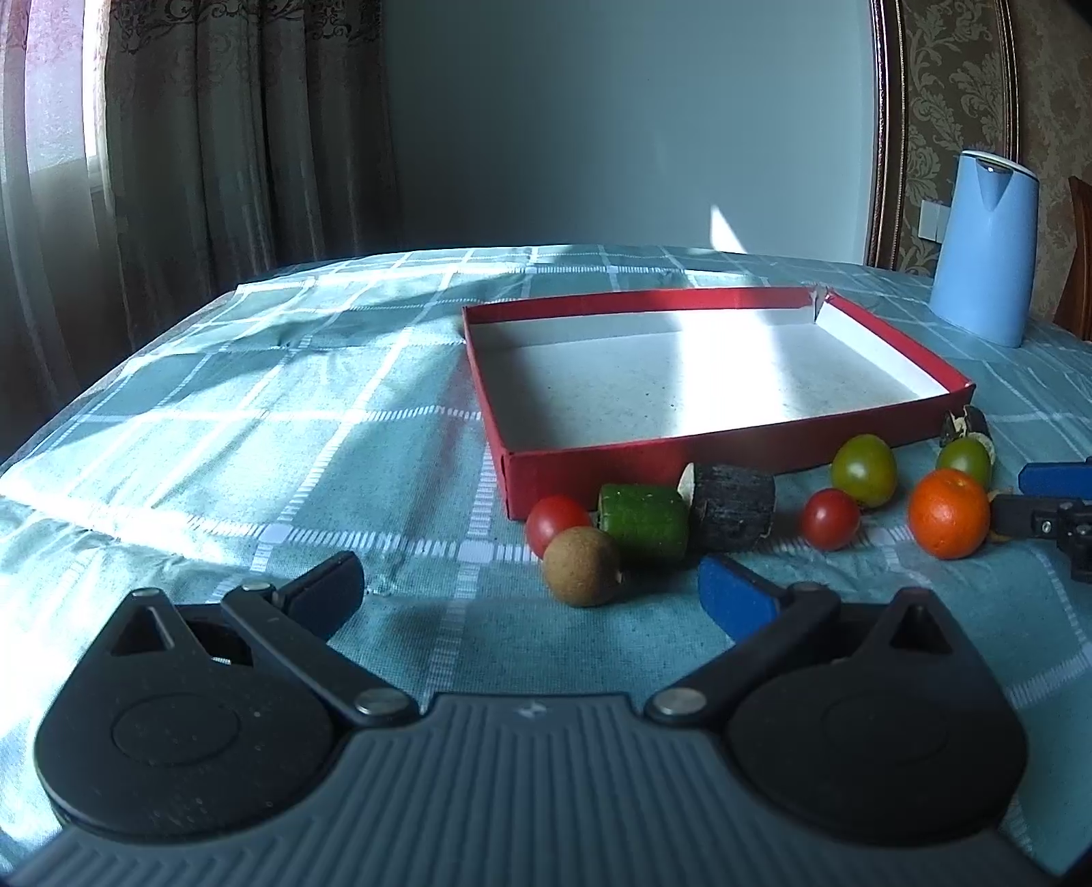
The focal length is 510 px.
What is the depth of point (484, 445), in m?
0.261
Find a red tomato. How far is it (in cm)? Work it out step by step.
Pixel: (551, 516)
Edge pixels: (526, 538), (578, 504)
Size in the image = sqrt((578 - 526)^2 + (538 - 504)^2) = 62 px
Physical size: about 2.3 cm
Depth = focal length * physical size / size in the image = 510 * 2.3 / 62 = 18.9 cm
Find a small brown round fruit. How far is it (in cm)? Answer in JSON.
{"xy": [581, 559], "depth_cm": 15.6}
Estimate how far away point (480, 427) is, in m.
0.277
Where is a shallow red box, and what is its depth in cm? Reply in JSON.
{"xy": [597, 389], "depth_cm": 30.6}
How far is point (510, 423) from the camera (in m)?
0.277
